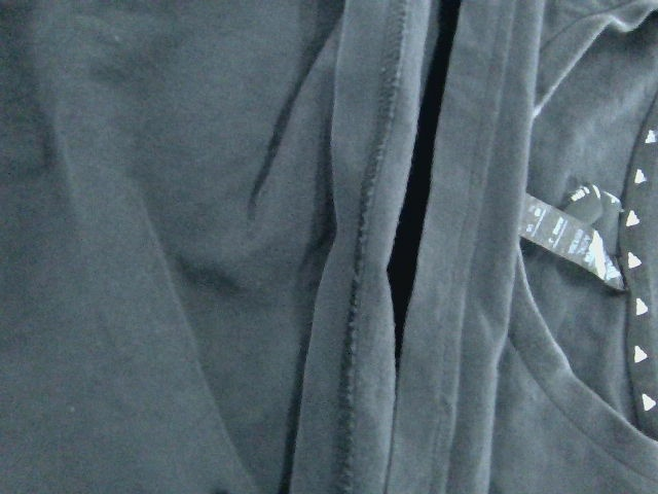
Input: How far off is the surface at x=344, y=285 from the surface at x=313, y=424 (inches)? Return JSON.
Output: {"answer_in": 1.8}
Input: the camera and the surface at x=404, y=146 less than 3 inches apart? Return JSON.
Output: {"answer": false}
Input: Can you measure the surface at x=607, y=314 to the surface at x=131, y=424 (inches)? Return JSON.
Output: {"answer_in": 7.2}
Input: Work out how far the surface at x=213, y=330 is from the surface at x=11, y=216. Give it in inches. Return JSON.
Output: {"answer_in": 2.8}
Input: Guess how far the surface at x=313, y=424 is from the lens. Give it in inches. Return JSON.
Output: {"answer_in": 6.0}
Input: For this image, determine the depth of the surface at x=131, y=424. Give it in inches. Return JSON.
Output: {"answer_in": 5.7}
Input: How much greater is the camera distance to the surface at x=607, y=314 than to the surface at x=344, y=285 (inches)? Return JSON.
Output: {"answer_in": 1.5}
